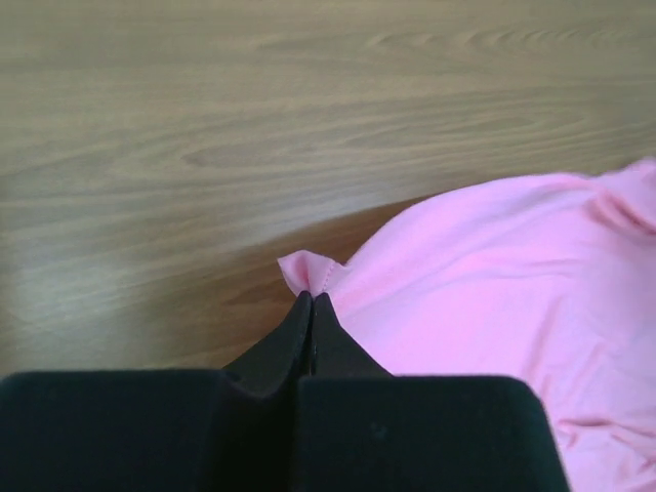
For this image, determine the depth of the spot at pixel (481, 240). 33.3 cm
How far does the camera sit from the spot at pixel (532, 89)? 37.5 cm
How much distance separates the camera from the spot at pixel (344, 97)? 29.5 cm
